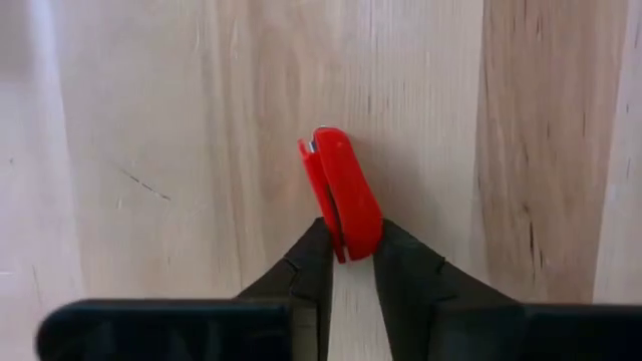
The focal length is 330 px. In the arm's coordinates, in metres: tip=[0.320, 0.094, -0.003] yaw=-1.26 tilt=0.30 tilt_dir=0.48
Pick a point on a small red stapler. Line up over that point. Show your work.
Small red stapler: at (342, 191)
Going straight down, the gripper lands at: (353, 240)
Gap right in the picture ≈ -0.003 m
Gap up in the picture ≈ 0.018 m
Picture right, in the arm's axes = (cos(yaw), sin(yaw)) = (cos(-1.26), sin(-1.26)) = (0.306, -0.952)
Picture up, in the arm's axes = (-sin(yaw), cos(yaw)) = (0.952, 0.306)
Move = gap right × picture right + gap up × picture up = -0.003 × (0.306, -0.952) + 0.018 × (0.952, 0.306) = (0.016, 0.008) m
New position = tip + move = (0.320, 0.094) + (0.016, 0.008) = (0.336, 0.102) m
Distance to move = √(0.016² + 0.008²) = 0.018 m
Lined up before the move (within 0.02 m)? 0.018 < 0.02, so yes
